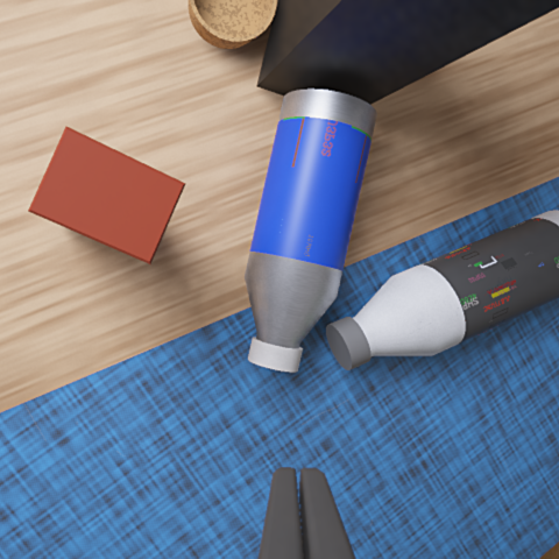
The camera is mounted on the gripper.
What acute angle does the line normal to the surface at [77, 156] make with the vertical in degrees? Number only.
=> 0
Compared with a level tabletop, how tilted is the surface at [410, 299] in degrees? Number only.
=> 46
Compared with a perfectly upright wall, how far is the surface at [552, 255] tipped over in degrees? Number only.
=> 72
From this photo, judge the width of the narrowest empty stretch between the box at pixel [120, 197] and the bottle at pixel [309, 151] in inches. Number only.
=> 2.3
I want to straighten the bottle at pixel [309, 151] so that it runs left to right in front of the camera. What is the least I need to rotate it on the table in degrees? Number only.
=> 77
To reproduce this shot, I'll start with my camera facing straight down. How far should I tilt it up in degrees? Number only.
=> 19
